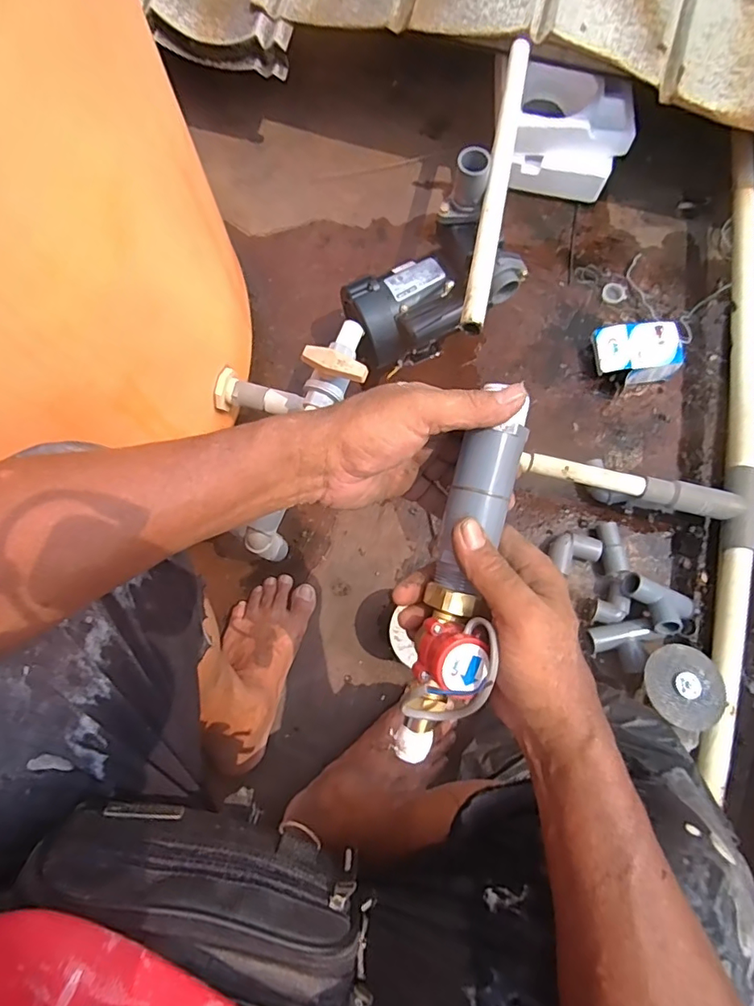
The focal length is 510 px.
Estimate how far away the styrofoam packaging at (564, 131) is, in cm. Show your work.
Edges: (587, 71), (563, 200)
True span ≈ 22.1 cm
Span in pixels = √((587 - 563)² + (200 - 71)²) = 131 px
Distance = focal length × true span / span in pixels = 510 × 22.1 / 131 = 86.0 cm
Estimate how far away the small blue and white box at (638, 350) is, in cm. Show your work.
Edges: (592, 355), (685, 355)
True span ≈ 14.8 cm
Span in pixels = 685 - 592 = 93 px
Distance = focal length × true span / span in pixels = 510 × 14.8 / 93 = 81.2 cm
